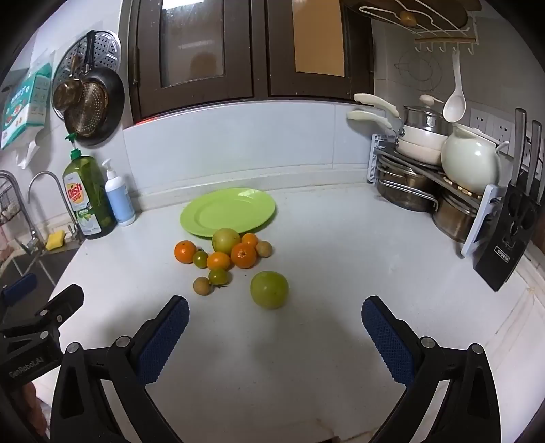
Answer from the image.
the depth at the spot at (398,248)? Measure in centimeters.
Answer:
About 35.8 cm from the camera.
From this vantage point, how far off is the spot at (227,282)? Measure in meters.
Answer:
I'd say 0.301 m.
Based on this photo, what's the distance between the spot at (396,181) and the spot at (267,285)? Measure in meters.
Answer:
approx 0.426 m
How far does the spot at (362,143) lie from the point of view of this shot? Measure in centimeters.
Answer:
Estimated at 56.5 cm.
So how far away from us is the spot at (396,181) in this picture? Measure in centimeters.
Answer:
Around 45.8 cm.
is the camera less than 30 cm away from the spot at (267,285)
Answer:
Yes
